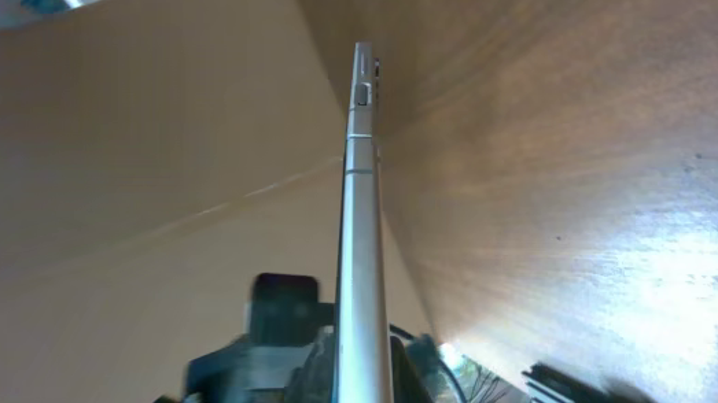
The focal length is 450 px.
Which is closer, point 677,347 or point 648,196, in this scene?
point 648,196

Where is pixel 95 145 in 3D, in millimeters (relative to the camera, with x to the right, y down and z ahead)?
(-450, -95, 765)

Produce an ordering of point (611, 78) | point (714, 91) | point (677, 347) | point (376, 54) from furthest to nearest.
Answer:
point (376, 54) → point (677, 347) → point (611, 78) → point (714, 91)

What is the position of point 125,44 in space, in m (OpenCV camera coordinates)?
(-0.410, -0.277, 0.782)

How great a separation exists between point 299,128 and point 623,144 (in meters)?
0.625

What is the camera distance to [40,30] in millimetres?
758

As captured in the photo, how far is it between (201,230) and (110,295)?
0.180 m

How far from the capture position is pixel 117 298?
2.493 feet

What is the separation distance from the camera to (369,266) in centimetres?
8.7

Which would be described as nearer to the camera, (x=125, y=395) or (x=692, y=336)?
(x=692, y=336)

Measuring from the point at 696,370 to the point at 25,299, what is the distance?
891 mm

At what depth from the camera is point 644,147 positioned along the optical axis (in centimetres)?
26.7

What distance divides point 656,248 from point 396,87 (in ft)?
1.220

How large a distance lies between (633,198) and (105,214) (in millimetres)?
775

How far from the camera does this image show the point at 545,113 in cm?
33.6

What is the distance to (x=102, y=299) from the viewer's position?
756mm

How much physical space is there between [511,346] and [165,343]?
0.569 metres

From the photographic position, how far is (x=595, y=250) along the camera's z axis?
1.127 ft

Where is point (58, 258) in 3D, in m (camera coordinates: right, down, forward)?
(-0.499, 0.094, 0.747)

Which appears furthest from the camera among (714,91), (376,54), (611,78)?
(376,54)

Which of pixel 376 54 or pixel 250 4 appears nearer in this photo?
pixel 376 54

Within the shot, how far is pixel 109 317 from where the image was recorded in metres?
0.756

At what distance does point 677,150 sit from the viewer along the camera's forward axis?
0.247m
